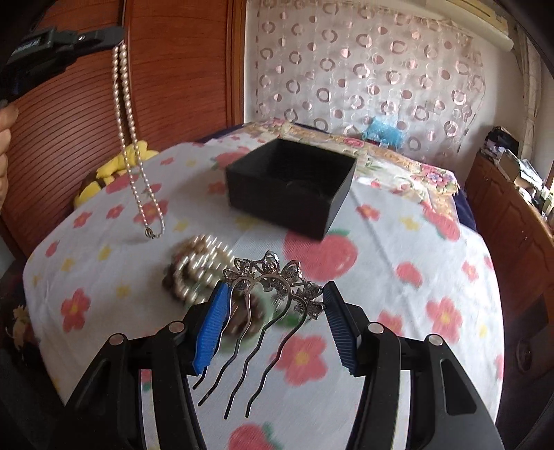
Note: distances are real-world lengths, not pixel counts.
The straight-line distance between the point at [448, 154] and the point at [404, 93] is 69.4 centimeters.
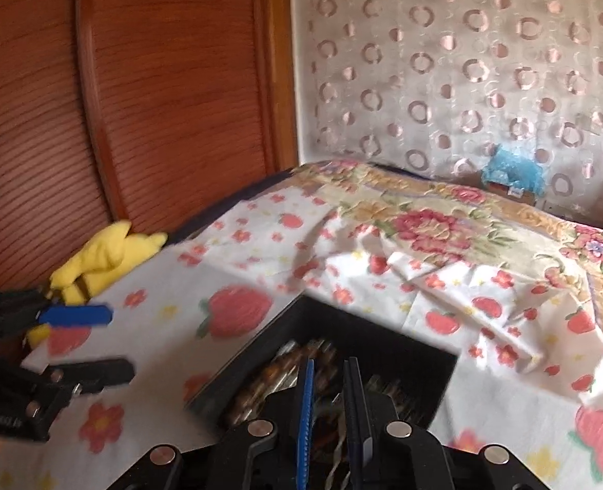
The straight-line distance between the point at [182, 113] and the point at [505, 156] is 169.2 centimeters.
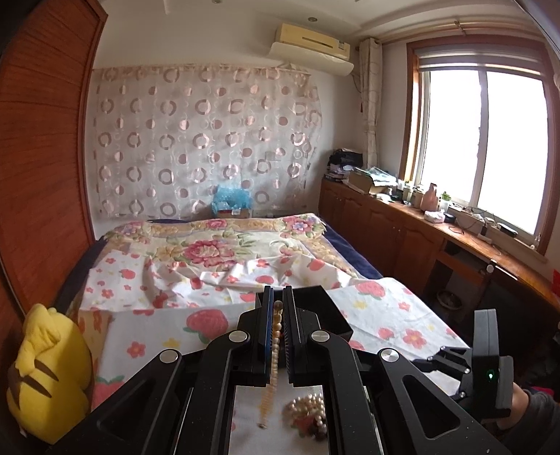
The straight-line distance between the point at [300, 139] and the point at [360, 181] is 74.4 centimeters.
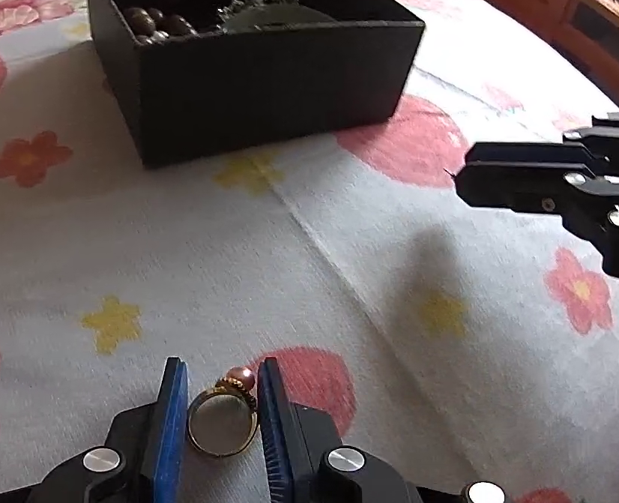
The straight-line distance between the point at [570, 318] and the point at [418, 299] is 7.7 centimeters.
